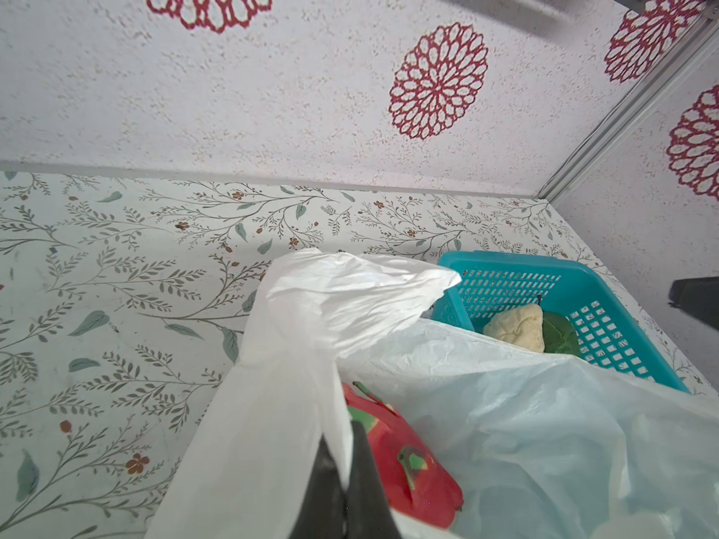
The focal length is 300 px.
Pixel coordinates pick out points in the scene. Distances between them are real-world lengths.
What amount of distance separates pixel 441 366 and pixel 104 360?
0.990 ft

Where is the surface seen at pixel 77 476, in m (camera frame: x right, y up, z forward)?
(-0.212, -0.146, 0.217)

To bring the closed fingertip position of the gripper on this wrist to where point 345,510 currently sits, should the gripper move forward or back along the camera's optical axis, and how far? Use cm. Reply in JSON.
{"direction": "back", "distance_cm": 2.7}

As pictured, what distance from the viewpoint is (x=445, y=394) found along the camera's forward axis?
0.863 feet

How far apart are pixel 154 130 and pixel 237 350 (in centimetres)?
31.3

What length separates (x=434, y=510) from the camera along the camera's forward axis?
203 mm

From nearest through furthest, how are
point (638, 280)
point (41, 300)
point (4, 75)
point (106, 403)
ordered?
point (106, 403) → point (41, 300) → point (4, 75) → point (638, 280)

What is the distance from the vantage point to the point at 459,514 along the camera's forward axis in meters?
0.234

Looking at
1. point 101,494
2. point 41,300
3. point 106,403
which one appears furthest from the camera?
point 41,300

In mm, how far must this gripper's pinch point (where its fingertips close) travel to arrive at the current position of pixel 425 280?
121

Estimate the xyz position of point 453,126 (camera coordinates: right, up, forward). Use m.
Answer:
(0.173, 0.251, 0.571)

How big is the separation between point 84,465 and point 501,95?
0.719 meters

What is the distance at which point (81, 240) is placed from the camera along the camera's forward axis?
322 mm

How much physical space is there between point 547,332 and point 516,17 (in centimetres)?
43.5

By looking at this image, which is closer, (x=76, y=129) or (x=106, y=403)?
(x=106, y=403)

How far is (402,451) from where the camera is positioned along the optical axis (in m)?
0.212

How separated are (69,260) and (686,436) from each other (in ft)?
1.728

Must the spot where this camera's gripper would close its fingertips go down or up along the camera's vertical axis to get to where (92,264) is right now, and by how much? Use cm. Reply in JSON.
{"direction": "up", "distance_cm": 5.6}

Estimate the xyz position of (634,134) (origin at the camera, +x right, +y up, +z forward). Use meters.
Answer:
(0.587, 0.269, 0.671)

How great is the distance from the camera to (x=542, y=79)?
558 millimetres

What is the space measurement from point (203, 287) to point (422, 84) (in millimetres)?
435

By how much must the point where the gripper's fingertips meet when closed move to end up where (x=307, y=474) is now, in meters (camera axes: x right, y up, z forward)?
(-0.014, -0.021, 0.017)

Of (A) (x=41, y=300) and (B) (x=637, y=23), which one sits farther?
(B) (x=637, y=23)

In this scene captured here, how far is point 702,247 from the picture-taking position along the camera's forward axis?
59.3cm

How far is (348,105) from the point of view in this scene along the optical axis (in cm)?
47.2

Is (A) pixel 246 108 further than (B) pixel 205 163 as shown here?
No

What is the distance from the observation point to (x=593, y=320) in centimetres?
41.7
